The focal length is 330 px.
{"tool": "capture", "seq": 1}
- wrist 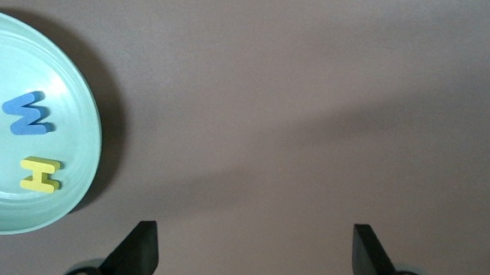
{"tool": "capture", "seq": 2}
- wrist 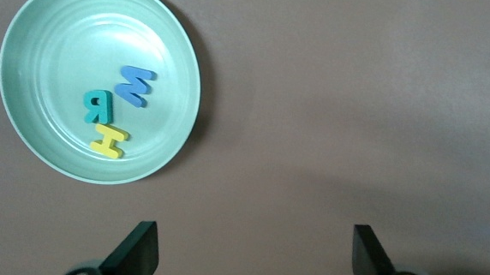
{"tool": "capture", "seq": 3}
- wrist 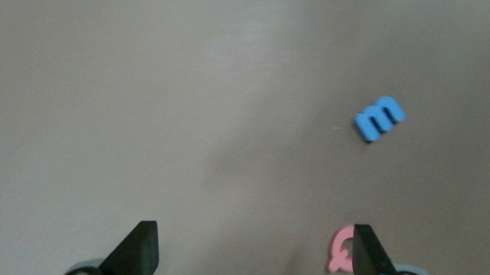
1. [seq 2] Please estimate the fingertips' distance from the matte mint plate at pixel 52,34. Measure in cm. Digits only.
30.5
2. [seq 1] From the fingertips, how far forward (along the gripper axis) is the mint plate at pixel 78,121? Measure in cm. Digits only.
13.8
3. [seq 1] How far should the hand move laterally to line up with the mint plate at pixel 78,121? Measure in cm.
16.9 to the left
